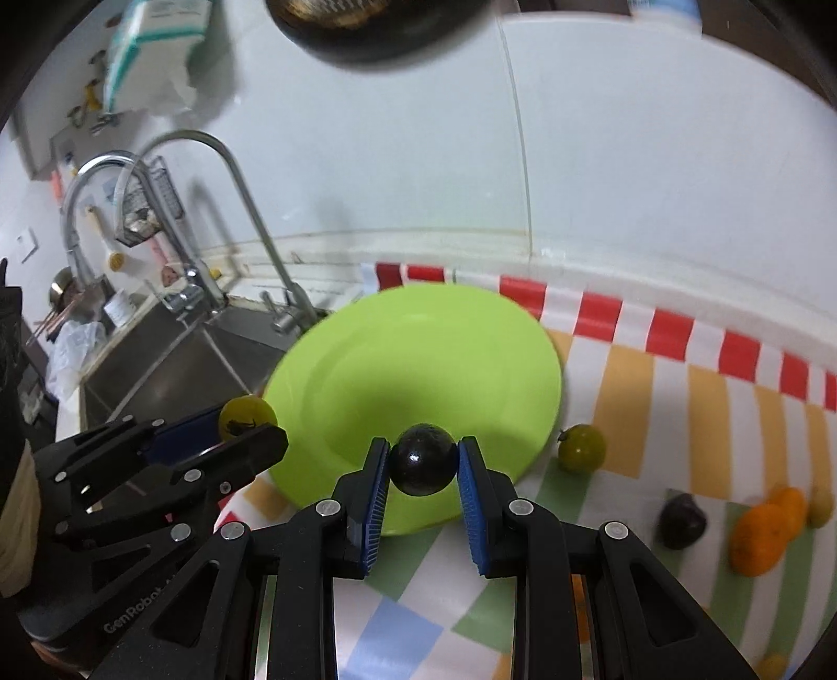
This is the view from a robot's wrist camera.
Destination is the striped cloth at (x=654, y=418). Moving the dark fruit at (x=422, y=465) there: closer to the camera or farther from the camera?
Farther.

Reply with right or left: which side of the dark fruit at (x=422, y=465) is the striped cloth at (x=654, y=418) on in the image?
Right.

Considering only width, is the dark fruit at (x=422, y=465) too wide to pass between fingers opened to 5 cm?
Nope.

